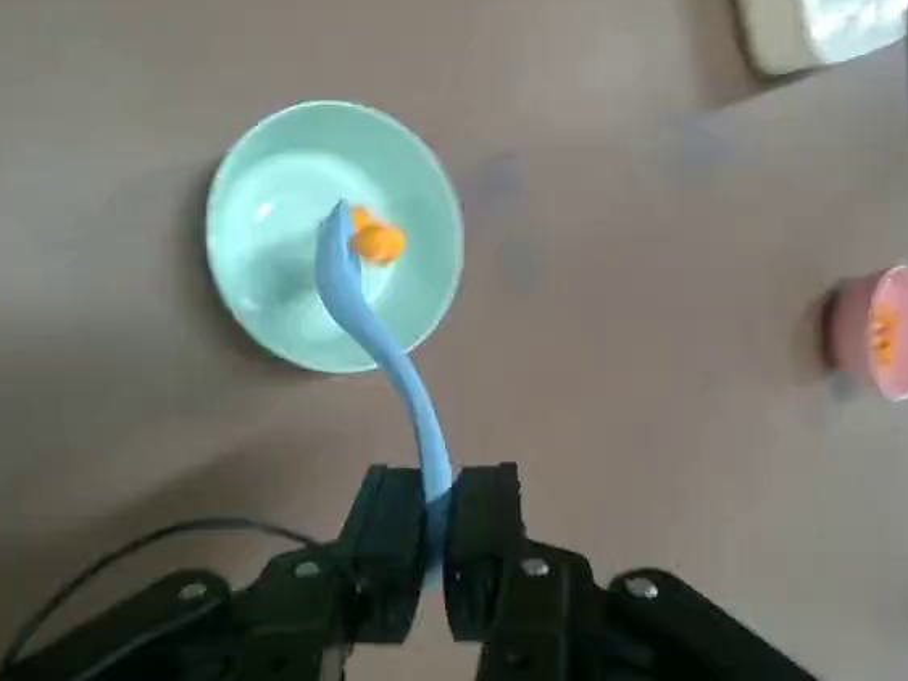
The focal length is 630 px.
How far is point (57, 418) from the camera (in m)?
0.249
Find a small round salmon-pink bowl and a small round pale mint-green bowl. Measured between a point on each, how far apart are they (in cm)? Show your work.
Small round salmon-pink bowl: at (866, 317), depth ≈ 58.6 cm
Small round pale mint-green bowl: at (313, 155), depth ≈ 30.5 cm
Difference across the image ≈ 45.5 cm
Depth difference = 58.6 − 30.5 = 28.1 cm
Total distance = √(difference across the image² + depth difference²) = √(45.5² + 28.1²) = 53.5 cm
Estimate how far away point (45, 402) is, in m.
0.247
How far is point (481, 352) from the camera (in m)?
0.376
